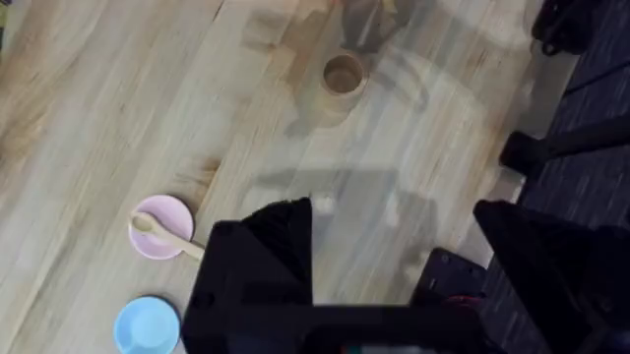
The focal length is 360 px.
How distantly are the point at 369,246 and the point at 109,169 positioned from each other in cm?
34.3

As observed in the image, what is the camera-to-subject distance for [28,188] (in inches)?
17.95

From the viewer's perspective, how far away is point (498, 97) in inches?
18.09

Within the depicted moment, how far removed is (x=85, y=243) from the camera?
45.1cm

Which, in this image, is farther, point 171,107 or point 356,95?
point 171,107

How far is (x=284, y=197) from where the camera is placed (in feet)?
1.48

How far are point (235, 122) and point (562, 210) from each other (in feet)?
3.97

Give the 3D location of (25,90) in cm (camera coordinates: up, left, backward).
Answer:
(11.6, 37.2, -46.4)

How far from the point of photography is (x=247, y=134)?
45.7cm

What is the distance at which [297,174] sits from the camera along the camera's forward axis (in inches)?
17.87

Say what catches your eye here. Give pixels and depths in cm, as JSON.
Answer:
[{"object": "wooden spoon", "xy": [164, 233], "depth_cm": 43.6}, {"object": "pink plate", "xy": [149, 210], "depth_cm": 44.5}]

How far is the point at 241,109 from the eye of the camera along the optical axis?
1.507 ft

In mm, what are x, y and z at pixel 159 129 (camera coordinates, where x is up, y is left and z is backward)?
(66, 195, -459)

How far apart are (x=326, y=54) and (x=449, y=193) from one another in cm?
23.7

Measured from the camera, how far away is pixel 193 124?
45.9cm

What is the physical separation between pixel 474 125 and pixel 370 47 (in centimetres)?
16.7

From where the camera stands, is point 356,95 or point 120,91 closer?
point 356,95
